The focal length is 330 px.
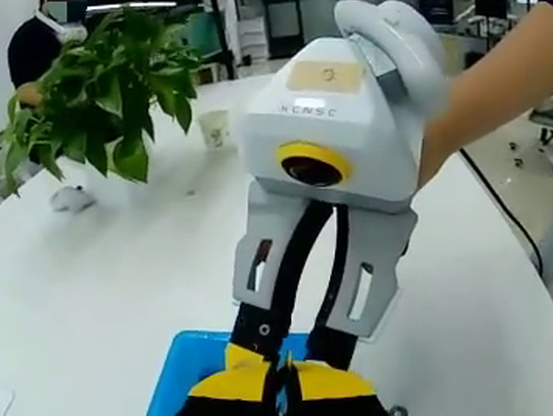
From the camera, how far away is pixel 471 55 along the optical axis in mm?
4001

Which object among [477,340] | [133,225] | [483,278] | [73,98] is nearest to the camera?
[477,340]

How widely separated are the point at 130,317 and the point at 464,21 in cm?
586.1

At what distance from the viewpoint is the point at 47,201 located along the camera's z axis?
2.194 feet

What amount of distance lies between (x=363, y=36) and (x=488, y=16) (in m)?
5.110

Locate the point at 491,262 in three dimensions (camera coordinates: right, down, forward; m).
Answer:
(0.245, 0.061, 0.314)

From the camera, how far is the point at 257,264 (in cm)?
16.6

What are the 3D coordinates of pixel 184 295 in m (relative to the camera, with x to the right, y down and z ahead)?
(-0.104, 0.098, 0.353)

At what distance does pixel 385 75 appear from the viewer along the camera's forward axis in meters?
0.107

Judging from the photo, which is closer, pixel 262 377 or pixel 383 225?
pixel 262 377

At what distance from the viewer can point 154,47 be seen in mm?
444

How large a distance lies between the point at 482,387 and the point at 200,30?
1771 mm

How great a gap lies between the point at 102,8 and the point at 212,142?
5.363m

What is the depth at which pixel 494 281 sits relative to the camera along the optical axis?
0.952ft

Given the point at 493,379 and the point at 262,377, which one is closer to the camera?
the point at 262,377

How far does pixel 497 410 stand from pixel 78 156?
55.0 cm

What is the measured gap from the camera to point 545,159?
1940 mm

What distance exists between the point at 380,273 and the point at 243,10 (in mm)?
6618

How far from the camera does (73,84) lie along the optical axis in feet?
1.344

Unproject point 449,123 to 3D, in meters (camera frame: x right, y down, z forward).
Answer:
(0.108, -0.053, 0.182)

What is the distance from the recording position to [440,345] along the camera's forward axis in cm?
24.6

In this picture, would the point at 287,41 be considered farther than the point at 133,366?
Yes

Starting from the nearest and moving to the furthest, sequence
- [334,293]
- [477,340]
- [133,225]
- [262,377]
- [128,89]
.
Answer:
[262,377] < [334,293] < [477,340] < [128,89] < [133,225]
